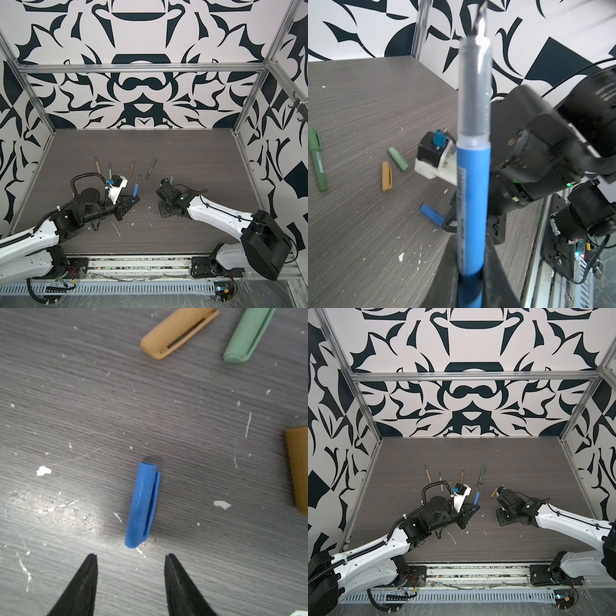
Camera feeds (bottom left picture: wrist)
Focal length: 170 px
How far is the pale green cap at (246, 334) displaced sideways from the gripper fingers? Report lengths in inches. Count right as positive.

2.9

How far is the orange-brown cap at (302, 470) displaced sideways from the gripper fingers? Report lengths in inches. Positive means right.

4.6

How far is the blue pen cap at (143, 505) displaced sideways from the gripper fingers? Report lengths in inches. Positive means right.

0.4

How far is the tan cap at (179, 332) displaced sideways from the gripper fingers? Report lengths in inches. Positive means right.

1.3

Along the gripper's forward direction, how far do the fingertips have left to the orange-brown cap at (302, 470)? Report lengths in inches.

1.5

